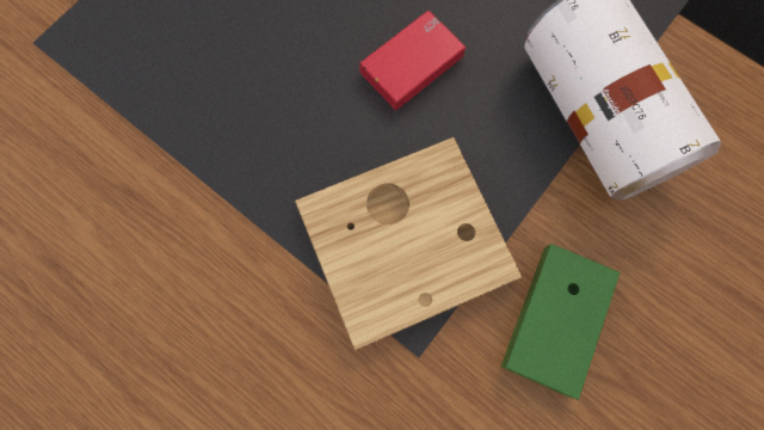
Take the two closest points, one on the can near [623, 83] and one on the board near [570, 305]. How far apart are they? 0.041 m
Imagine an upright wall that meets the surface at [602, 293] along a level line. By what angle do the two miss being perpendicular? 0°
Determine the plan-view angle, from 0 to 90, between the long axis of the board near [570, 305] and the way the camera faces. 22°
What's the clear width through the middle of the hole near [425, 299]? 0.009 m
